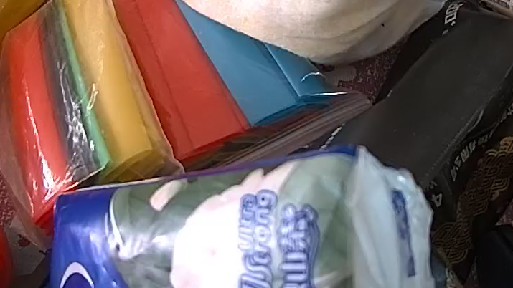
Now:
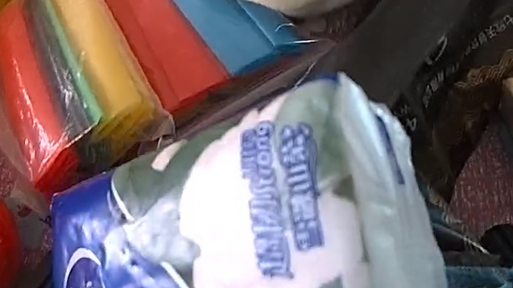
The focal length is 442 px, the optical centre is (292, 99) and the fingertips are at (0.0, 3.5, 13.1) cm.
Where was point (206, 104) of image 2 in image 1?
[221, 153]
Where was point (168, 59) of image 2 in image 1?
[185, 100]
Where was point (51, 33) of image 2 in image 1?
[64, 58]
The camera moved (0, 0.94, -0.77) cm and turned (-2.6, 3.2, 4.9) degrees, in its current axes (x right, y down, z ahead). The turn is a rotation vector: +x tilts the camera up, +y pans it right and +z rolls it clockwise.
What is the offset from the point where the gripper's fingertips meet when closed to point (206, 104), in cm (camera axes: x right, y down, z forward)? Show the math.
In image 1: (221, 153)
Lens distortion: small
With the camera's turn undone = (221, 153) rotated by (2.6, -3.2, -4.9) degrees = (200, 140)
Parallax in y = 140 - 104 = 36 px
Pixels from centre = 140 - 99 = 41 px
Depth = (focal length × move down - pixels from centre × move ahead) / parallax = (442 × 0.94 - 41 × (-0.77)) / 36 = (415.48 - (-31.57)) / 36 = 447.05 / 36 = 12.4 cm
Right of the camera = (x - centre x) × depth / focal length = (206 - 292) × 12.4 / 442 = -2.4 cm
Down from the camera = (y - centre y) × depth / focal length = (104 - 99) × 12.4 / 442 = 0.1 cm
Offset = (right, down, depth) - fingertips = (-2.4, 0.1, 12.4) - (0.0, 3.5, 13.1) = (-2.4, -3.4, -0.7) cm
Is that point where the fingertips would close? no
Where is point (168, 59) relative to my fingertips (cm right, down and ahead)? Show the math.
In image 1: (185, 100)
Lens distortion: small
With the camera's turn undone = (185, 100) rotated by (2.6, -3.2, -4.9) degrees = (158, 90)
Parallax in y = 90 - 59 = 31 px
Pixels from centre = 90 - 99 = -9 px
Depth = (focal length × move down - pixels from centre × move ahead) / parallax = (442 × 0.94 - (-9) × (-0.77)) / 31 = (415.48 - 6.93) / 31 = 408.55 / 31 = 13.2 cm
Right of the camera = (x - centre x) × depth / focal length = (168 - 292) × 13.2 / 442 = -3.7 cm
Down from the camera = (y - centre y) × depth / focal length = (59 - 99) × 13.2 / 442 = -1.2 cm
Offset = (right, down, depth) - fingertips = (-3.7, -1.2, 13.2) - (0.0, 3.5, 13.1) = (-3.7, -4.7, 0.1) cm
Is that point where the fingertips would close? no
